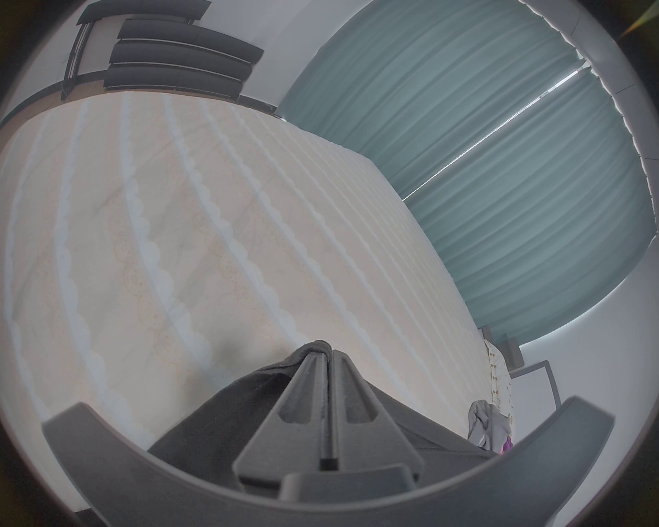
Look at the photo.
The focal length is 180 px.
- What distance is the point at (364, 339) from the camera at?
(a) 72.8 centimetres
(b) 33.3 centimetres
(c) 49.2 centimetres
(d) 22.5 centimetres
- (d)
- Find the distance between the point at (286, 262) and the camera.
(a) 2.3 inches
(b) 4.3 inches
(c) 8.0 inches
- (c)
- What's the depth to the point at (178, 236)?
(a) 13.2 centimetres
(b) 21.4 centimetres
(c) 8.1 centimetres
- (a)
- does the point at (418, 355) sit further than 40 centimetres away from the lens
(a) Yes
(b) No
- (b)
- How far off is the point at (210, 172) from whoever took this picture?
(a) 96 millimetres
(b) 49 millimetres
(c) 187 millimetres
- (c)
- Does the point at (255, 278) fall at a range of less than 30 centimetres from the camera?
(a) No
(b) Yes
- (b)
